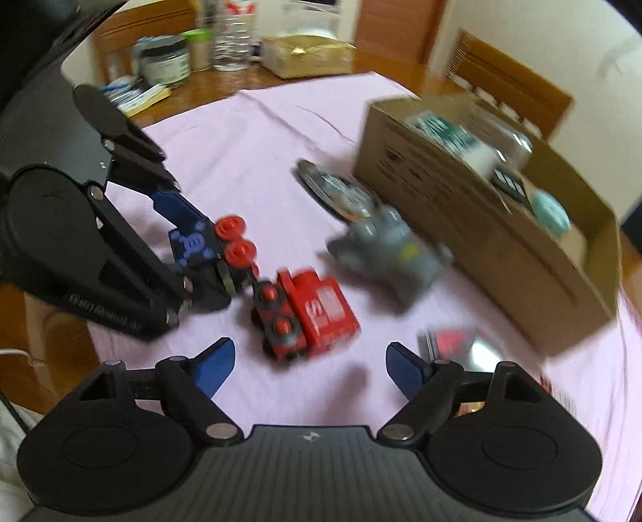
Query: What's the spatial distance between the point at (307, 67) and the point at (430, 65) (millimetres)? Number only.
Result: 2075
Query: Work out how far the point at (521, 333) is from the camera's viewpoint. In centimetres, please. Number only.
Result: 19.7
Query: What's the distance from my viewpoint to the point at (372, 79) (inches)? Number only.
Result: 17.1
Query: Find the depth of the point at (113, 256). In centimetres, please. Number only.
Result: 9.4
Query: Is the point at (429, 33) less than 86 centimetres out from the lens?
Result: No
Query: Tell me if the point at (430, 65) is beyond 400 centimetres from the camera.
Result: No
